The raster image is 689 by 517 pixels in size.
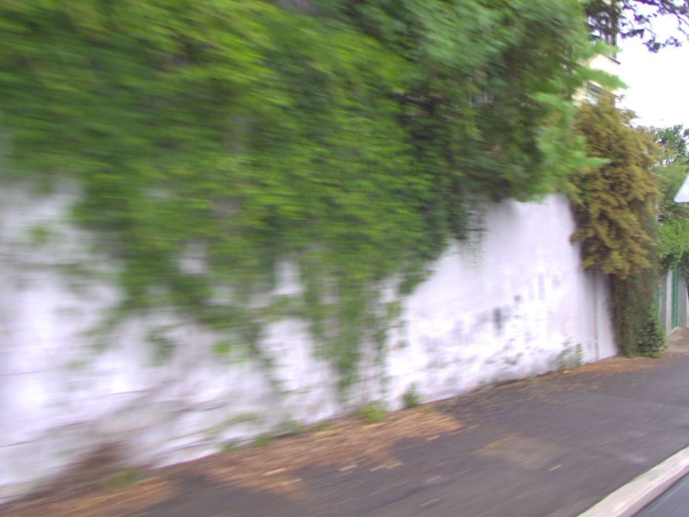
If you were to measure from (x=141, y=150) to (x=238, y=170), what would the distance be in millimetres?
691

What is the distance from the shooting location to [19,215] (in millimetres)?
3490

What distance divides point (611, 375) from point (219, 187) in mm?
6526

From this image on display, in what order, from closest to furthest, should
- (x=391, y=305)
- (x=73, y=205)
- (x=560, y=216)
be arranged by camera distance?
(x=73, y=205) → (x=391, y=305) → (x=560, y=216)

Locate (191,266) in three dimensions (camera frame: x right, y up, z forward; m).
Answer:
(-1.10, -0.06, 4.32)

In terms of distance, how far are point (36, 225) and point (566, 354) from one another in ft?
24.8

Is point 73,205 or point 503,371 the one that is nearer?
point 73,205

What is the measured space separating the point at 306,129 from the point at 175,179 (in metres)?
1.27

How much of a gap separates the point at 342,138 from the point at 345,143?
5 centimetres

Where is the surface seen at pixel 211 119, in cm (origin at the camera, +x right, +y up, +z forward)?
(-93, 94, 426)

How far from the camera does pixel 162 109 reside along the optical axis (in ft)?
13.1

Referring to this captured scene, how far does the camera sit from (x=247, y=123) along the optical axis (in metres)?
4.66

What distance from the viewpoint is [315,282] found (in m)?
5.10

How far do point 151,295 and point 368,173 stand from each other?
2346 millimetres

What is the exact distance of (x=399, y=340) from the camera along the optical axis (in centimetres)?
594

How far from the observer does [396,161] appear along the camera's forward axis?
5874 mm

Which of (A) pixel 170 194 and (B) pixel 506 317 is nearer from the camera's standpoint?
(A) pixel 170 194

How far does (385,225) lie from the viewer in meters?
5.71

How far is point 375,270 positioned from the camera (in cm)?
565

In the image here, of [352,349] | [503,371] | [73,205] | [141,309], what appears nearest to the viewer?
[73,205]

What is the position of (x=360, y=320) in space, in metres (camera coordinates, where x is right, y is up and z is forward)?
(0.15, -0.54, 5.48)

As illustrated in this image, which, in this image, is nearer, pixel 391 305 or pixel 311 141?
pixel 311 141

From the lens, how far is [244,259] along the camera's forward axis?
4.56 m
